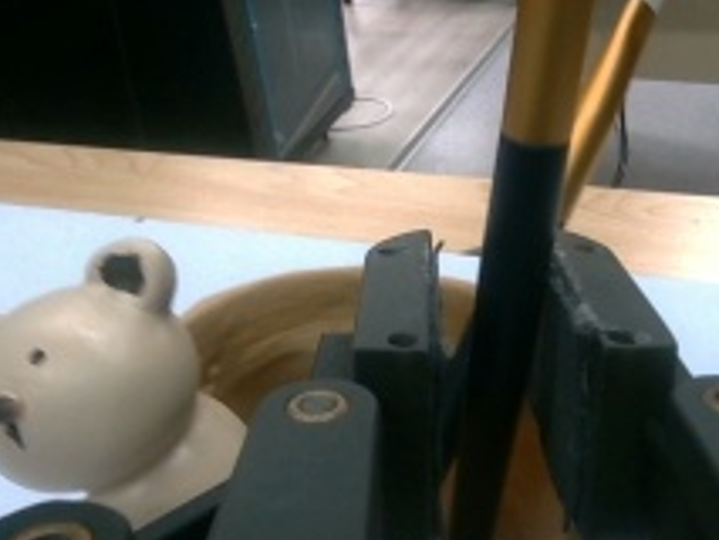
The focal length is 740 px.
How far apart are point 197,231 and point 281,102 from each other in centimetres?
144.3

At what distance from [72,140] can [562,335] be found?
1460mm

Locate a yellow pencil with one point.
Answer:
(612, 65)

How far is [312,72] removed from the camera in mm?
1881

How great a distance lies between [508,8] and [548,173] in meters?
3.14

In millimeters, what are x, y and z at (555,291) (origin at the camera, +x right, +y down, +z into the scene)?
(23, 3, 85)

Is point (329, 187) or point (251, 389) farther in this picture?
point (329, 187)

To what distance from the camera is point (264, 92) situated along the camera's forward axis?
1.60 m

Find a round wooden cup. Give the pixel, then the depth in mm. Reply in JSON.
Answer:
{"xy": [275, 332], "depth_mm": 136}

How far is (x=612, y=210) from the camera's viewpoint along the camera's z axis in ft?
1.07

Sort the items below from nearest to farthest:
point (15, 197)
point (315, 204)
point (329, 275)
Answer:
point (329, 275), point (315, 204), point (15, 197)

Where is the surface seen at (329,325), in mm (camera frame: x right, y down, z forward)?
(-5, 10, 138)

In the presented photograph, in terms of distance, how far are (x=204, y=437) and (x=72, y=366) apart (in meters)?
0.02

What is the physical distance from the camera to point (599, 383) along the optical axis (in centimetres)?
7.2

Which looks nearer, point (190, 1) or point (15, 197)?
point (15, 197)

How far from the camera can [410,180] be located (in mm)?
373

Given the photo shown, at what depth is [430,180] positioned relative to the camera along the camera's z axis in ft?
1.21

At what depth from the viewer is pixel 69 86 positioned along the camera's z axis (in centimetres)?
136.1

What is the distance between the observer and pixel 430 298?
0.275 feet
